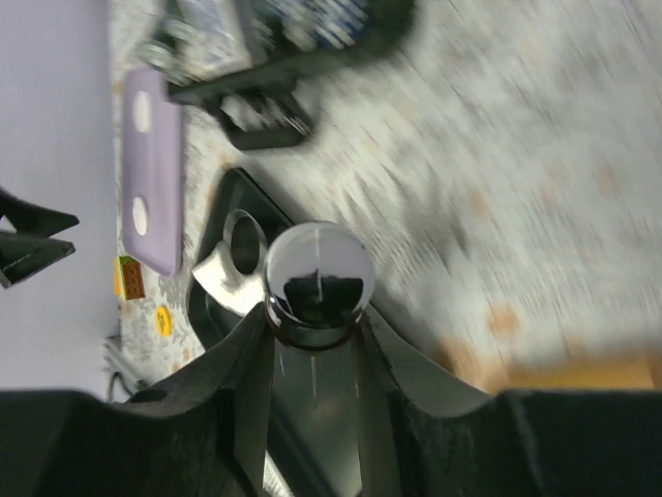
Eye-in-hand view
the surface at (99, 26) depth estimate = 0.864 m
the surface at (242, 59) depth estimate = 0.383 m
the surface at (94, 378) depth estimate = 0.967 m
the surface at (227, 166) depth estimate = 0.537 m
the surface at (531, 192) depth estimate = 0.281 m
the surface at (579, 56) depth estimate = 0.255 m
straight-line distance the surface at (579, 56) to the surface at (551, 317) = 0.152 m
